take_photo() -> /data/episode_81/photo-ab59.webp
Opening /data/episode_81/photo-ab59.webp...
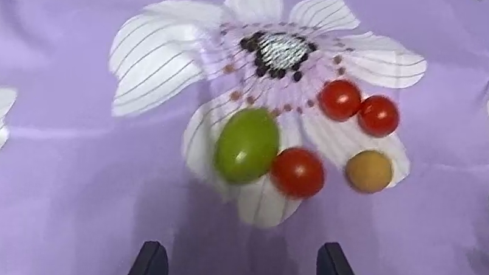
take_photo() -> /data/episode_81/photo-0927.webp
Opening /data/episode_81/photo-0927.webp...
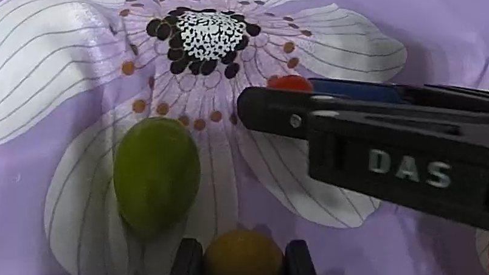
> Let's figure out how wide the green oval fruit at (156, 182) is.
The width of the green oval fruit at (156, 182) is 3.2cm.
